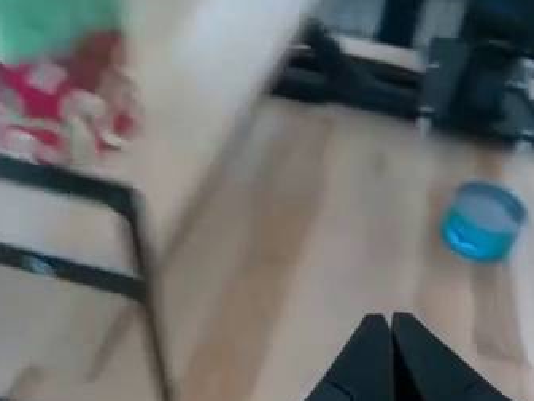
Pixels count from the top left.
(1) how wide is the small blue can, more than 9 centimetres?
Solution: no
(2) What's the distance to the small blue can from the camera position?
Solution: about 40.4 centimetres
